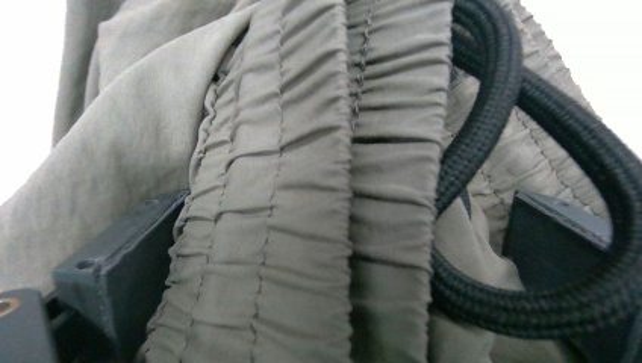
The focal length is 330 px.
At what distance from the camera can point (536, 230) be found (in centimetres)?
7.8

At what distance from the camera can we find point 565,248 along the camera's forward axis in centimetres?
7.0

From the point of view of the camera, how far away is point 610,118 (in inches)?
5.99

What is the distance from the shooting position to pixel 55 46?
161 millimetres

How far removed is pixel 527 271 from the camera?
0.266 feet

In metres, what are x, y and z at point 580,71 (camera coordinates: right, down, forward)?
(0.128, -0.054, 0.160)

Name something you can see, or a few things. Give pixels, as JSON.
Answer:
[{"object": "black drawstring", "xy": [486, 106]}, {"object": "olive garment", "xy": [303, 188]}]

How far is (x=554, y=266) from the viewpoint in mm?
73

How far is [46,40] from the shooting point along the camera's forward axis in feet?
0.531

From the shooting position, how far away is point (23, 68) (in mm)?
157
